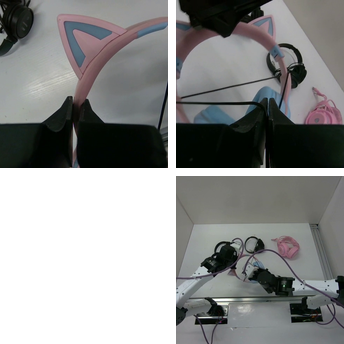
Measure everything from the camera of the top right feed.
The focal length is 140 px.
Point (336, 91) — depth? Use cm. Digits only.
66.4
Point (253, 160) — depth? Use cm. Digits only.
6.5
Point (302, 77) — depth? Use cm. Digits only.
47.3
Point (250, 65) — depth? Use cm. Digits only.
45.5
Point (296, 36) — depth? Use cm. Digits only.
63.4
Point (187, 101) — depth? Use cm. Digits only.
33.7
